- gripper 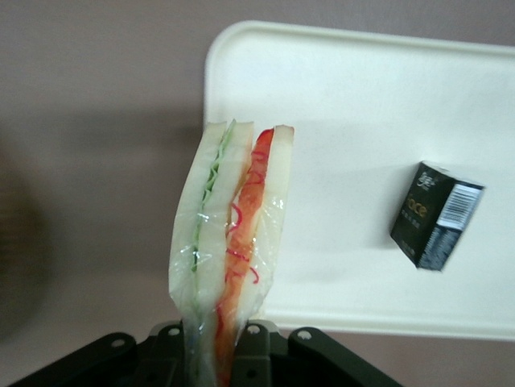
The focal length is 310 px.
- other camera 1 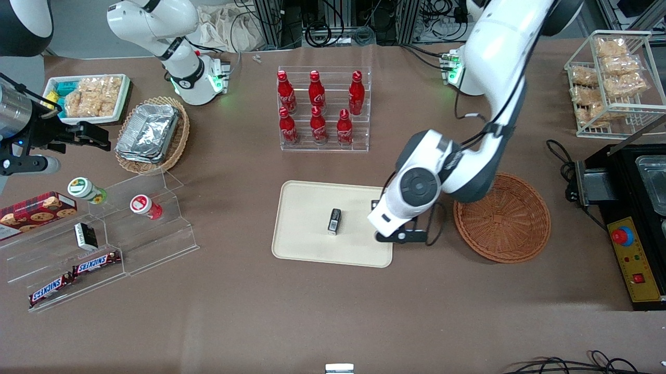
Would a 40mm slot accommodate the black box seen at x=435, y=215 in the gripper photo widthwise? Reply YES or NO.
NO
